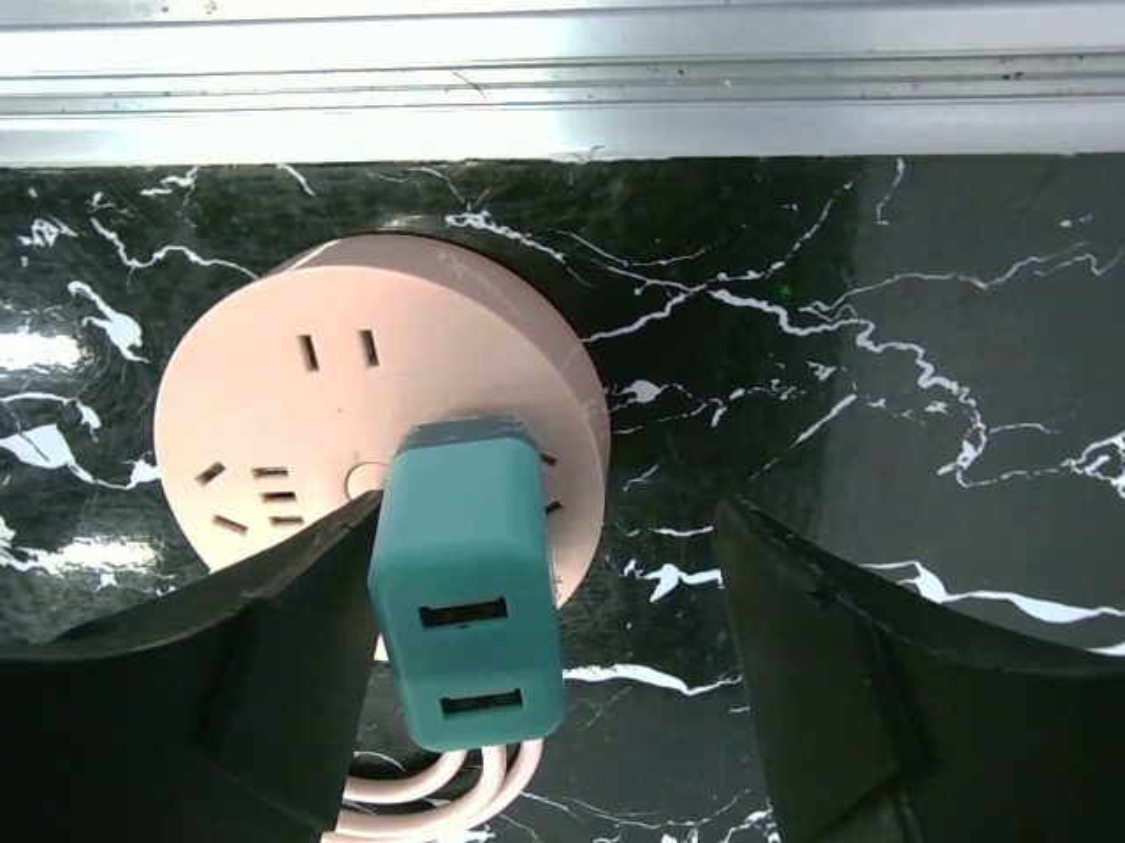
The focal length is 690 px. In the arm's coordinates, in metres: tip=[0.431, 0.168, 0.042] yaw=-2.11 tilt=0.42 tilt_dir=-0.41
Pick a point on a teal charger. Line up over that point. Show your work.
Teal charger: at (459, 580)
Where the gripper would land: (556, 516)
Gap right in the image ≈ -0.012 m
Gap up in the image ≈ 0.015 m (measured parallel to the ground, though from here the point appears below the landing spot)
Image right, in the arm's axes = (cos(yaw), sin(yaw)) = (cos(-2.11), sin(-2.11)) = (-0.513, -0.858)
Image up, in the arm's axes = (-sin(yaw), cos(yaw)) = (0.858, -0.513)
Move = gap right · image right + gap up · image up = -0.012 · (-0.513, -0.858) + 0.015 · (0.858, -0.513) = (0.019, 0.003) m
Goal = tip + move = (0.431, 0.168) + (0.019, 0.003) = (0.450, 0.171) m
Distance to move = √(0.019² + 0.003²) = 0.019 m
Lined up before the move (within 0.02 m)? 0.019 < 0.02, so yes
